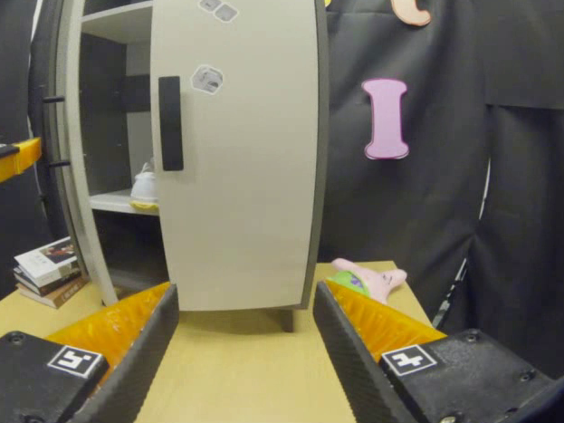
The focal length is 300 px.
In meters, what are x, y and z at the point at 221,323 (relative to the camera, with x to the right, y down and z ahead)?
(-0.133, 0.308, 0.633)

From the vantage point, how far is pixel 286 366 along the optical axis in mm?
516

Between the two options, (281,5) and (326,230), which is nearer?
(281,5)

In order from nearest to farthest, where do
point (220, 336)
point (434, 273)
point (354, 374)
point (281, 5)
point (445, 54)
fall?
point (354, 374)
point (281, 5)
point (220, 336)
point (445, 54)
point (434, 273)

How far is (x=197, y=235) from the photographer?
0.444 meters

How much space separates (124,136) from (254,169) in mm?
492

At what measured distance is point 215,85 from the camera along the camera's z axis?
0.361 m

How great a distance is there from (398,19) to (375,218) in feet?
2.819

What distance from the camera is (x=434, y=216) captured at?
1.041 meters

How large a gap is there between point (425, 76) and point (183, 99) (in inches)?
35.31

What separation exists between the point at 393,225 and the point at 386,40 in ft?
2.579

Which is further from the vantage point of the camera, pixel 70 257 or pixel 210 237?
pixel 70 257

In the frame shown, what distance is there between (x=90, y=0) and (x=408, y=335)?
78.8 cm

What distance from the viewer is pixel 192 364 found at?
498 mm

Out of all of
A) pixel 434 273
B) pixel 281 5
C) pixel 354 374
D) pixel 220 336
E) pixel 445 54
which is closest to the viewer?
pixel 354 374

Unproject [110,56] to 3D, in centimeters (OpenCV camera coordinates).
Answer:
(-42.3, -43.6, 53.2)

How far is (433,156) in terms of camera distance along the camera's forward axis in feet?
3.121

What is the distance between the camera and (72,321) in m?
0.525

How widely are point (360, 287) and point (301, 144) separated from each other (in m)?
0.500

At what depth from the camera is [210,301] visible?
499 millimetres

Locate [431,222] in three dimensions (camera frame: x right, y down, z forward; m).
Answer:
(0.601, 0.067, 1.052)

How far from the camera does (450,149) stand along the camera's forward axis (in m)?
0.927
